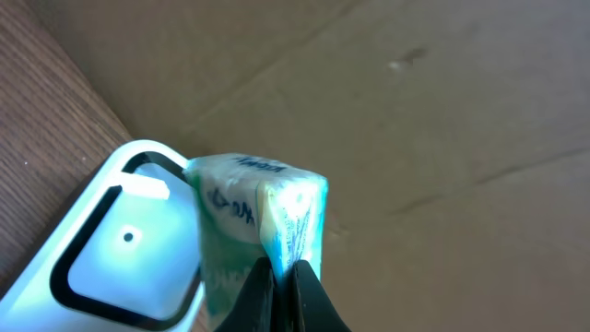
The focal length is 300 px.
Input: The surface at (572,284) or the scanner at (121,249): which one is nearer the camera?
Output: the scanner at (121,249)
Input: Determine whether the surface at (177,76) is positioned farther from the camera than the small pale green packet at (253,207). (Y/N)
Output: Y
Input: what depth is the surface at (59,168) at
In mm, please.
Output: about 209 millimeters
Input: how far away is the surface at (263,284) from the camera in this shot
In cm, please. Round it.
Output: about 7 centimeters
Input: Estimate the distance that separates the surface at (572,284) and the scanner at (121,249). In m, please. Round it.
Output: about 0.29 meters
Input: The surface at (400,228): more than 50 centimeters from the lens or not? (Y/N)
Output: N
